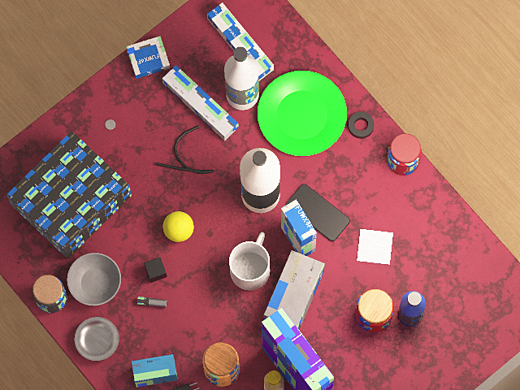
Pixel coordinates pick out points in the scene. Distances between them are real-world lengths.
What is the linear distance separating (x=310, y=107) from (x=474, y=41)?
970 mm

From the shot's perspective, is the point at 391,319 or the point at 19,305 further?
the point at 19,305

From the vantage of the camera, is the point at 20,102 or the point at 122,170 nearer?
the point at 122,170

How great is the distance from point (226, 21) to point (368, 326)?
79.5cm

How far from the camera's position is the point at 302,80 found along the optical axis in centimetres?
517.5

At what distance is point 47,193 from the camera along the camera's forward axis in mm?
5020

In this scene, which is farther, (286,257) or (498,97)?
(498,97)

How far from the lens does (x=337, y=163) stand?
5135 mm

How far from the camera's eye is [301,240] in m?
4.908

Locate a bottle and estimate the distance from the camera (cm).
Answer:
(274, 381), 486.6 cm

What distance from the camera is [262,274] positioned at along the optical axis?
5065mm

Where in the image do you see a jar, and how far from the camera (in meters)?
(404, 154), 5.027 meters

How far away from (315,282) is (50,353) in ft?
3.523

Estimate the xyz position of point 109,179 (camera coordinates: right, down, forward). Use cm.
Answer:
(-34.0, -3.6, 502.8)

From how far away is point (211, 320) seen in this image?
5.043m

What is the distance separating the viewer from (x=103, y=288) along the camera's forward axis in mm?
5060

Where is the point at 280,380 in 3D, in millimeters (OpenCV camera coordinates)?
(45, 407, 4888)

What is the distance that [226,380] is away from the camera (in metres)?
4.935

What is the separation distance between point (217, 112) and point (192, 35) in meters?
0.213
